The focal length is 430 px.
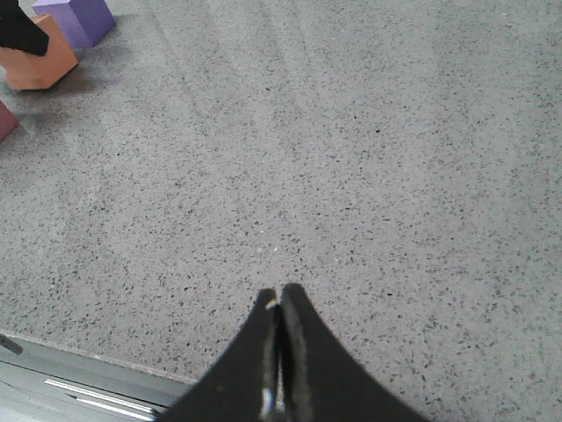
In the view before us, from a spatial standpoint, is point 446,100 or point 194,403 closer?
point 194,403

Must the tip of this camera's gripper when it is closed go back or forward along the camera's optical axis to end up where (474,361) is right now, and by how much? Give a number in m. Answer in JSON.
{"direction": "forward", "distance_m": 0.105}

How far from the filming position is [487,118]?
331mm

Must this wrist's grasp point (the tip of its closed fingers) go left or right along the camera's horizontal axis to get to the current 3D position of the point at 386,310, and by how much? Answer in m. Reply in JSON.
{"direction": "right", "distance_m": 0.059}

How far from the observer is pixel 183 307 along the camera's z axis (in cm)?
28.0

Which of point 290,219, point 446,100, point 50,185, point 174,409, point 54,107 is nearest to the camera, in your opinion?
point 174,409

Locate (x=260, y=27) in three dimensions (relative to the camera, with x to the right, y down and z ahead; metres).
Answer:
(-0.021, -0.201, 0.504)

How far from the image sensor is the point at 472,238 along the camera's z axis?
0.877 feet

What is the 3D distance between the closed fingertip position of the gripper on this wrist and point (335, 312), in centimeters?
14.6

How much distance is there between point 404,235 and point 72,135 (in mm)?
342

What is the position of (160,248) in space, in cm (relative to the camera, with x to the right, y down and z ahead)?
(-8.6, 3.5, 31.7)

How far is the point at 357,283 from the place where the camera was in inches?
10.40

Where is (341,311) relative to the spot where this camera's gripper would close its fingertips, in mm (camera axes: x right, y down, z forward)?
(34, 33, 138)

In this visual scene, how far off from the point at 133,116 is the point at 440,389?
0.365 meters

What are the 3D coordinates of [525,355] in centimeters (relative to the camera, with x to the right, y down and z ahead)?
(12.4, 7.7, 21.8)

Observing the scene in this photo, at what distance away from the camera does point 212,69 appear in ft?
1.532

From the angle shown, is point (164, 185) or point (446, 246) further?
point (164, 185)

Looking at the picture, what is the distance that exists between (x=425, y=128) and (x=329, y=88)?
10.2 centimetres

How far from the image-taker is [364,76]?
15.73 inches

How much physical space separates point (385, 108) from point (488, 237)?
0.145 metres

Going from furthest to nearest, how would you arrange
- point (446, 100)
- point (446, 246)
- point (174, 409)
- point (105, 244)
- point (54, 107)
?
point (54, 107) → point (446, 100) → point (105, 244) → point (446, 246) → point (174, 409)

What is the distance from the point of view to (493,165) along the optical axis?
300 mm

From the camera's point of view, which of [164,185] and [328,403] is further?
[164,185]

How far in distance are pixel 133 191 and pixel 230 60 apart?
0.631 feet

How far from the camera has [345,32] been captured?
45.8cm

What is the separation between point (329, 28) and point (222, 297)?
0.326 metres

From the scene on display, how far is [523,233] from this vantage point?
262mm
